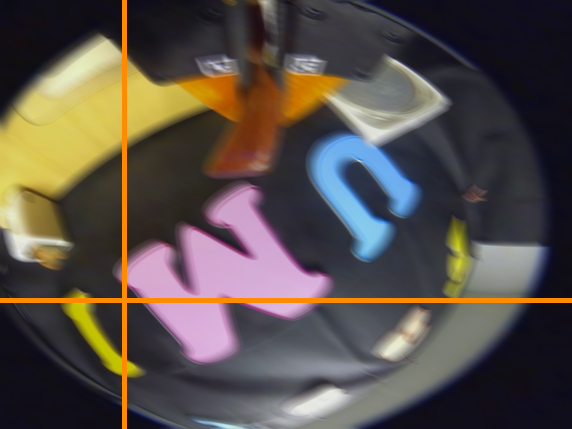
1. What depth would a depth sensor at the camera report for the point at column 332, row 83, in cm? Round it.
around 8 cm
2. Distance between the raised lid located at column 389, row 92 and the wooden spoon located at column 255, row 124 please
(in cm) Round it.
around 30 cm
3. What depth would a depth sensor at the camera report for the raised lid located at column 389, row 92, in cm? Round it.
around 21 cm
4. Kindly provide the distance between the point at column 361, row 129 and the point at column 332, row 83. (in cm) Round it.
around 19 cm
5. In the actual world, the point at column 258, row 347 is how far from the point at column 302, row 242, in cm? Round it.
around 28 cm
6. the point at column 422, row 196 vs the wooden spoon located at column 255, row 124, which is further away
the point at column 422, row 196
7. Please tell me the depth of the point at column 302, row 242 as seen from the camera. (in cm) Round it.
around 38 cm
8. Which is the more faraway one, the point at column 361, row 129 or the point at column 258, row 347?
the point at column 258, row 347
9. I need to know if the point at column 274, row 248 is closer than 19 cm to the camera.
no
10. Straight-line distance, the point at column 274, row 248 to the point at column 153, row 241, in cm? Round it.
around 25 cm
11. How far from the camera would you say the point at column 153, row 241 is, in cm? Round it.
around 32 cm
